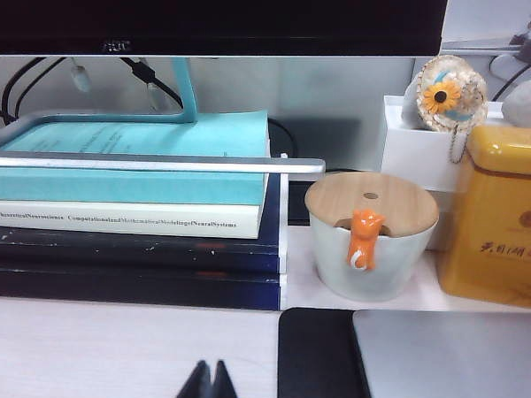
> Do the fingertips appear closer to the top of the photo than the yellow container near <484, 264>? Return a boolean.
false
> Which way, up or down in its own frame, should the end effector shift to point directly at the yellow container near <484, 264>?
down
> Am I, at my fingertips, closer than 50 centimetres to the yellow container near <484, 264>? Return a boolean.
true
